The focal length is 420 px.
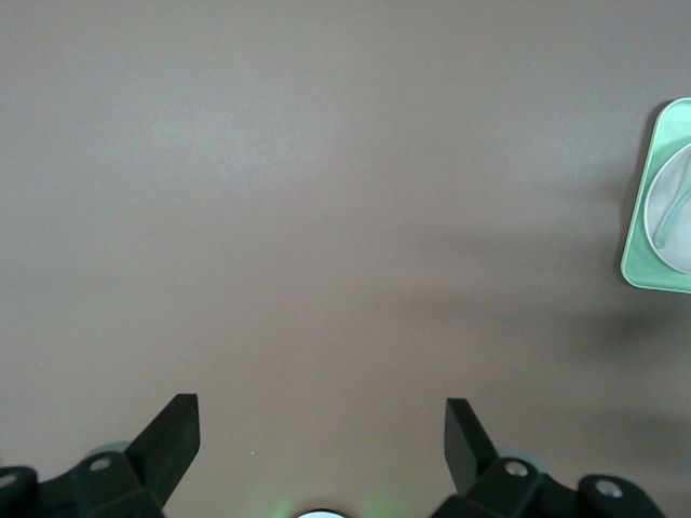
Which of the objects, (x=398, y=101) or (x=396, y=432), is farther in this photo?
(x=396, y=432)

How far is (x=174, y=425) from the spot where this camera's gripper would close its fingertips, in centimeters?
5.7

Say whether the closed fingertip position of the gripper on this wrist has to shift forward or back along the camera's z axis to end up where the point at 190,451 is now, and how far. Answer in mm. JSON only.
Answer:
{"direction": "back", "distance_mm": 20}

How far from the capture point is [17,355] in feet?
2.190

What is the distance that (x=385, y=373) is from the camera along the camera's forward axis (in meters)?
0.656

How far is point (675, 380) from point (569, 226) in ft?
0.993

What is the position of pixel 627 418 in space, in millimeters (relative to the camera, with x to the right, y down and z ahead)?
(442, 245, 658)

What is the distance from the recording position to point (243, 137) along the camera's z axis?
23.46 inches

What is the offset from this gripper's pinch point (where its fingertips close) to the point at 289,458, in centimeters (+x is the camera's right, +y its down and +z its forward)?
(-8.7, 25.9, 52.3)

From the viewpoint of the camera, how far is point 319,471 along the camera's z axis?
0.690 metres

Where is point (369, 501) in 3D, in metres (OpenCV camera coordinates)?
(0.035, 0.399, 0.698)

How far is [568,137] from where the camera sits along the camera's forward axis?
1.914 ft

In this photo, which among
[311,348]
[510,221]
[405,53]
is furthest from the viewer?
[311,348]

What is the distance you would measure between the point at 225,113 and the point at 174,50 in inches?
4.28

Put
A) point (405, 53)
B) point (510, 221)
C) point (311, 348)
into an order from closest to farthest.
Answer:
point (405, 53), point (510, 221), point (311, 348)

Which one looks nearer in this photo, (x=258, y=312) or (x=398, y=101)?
(x=398, y=101)

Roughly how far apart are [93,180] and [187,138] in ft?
0.515

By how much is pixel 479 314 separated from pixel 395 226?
0.613 ft

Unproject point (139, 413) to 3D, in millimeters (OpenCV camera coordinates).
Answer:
(-343, 246, 681)

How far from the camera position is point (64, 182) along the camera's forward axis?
615 mm

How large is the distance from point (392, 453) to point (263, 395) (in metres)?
0.230

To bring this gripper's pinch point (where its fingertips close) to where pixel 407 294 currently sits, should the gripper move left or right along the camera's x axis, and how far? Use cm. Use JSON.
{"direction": "right", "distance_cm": 9.9}

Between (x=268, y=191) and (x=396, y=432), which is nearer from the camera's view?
(x=268, y=191)

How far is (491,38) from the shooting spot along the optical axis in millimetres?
562

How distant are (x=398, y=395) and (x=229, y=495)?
340 mm

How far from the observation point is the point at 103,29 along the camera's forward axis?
574 mm

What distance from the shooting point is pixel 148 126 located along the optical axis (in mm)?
597
